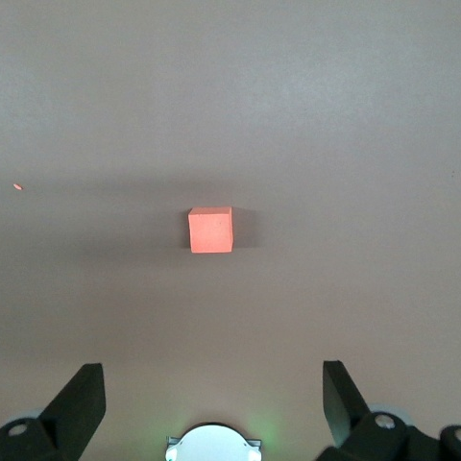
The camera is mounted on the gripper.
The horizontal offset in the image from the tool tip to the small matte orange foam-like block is 2.6 centimeters to the left.
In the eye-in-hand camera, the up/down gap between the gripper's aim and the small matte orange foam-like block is 0.8 centimeters up.
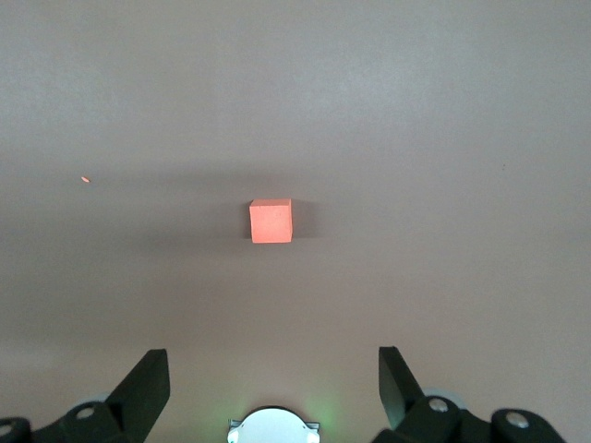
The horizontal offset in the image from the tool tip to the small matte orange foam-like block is 2.6 centimeters to the left.
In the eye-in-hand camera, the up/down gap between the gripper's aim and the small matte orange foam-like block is 0.8 centimeters up.
